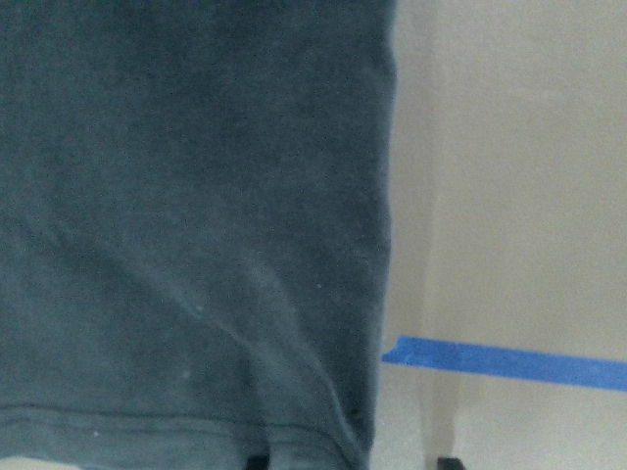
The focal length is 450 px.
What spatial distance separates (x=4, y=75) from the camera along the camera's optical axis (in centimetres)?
12.9

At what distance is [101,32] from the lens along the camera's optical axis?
125 mm

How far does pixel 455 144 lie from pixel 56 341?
13.8 centimetres

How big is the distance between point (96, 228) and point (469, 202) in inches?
4.33

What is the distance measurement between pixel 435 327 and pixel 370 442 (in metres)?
0.043

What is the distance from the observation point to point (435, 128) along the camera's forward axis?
12.6cm

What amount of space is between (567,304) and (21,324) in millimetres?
171

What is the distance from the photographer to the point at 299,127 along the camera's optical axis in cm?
12.7

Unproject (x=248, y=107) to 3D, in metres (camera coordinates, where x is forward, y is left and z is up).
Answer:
(0.127, 0.019, 0.036)

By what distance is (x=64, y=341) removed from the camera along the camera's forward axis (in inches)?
5.74

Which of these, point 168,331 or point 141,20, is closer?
point 141,20

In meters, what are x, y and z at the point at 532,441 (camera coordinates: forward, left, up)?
(0.147, -0.071, -0.068)

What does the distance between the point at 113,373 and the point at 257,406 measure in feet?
0.159

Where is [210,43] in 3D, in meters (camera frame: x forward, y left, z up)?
(0.125, 0.029, 0.052)

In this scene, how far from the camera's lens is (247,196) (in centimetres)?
13.0

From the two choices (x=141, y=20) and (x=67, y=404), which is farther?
(x=67, y=404)

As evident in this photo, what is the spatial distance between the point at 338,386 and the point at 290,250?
4.5cm

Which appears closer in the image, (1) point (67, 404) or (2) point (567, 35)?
(2) point (567, 35)

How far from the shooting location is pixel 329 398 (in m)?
0.140

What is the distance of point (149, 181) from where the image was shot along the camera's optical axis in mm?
131

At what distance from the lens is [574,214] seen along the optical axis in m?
0.130
